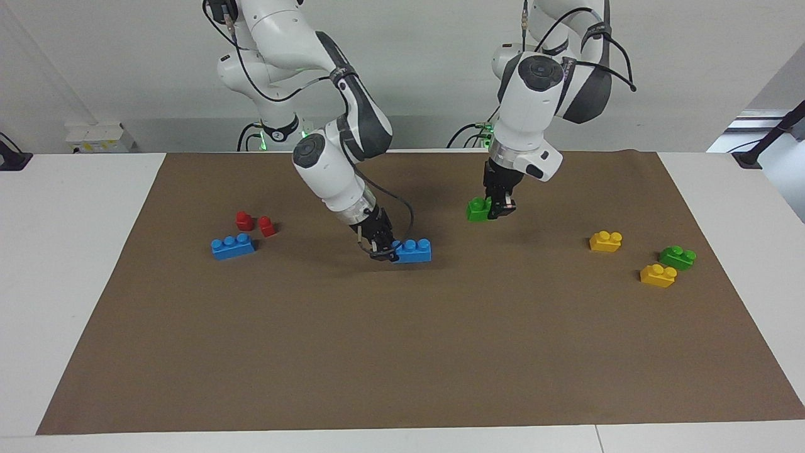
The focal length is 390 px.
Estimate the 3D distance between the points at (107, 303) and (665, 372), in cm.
129.8
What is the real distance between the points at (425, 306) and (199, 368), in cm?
52.3
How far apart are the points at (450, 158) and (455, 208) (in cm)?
20.8
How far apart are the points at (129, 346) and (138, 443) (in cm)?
21.2
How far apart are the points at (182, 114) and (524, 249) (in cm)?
170.3
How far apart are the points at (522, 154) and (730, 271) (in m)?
0.78
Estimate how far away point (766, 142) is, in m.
1.21
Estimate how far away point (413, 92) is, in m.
1.81
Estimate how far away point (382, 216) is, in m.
0.82
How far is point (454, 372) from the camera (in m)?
0.85
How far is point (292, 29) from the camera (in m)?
0.71
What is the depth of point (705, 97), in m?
1.90
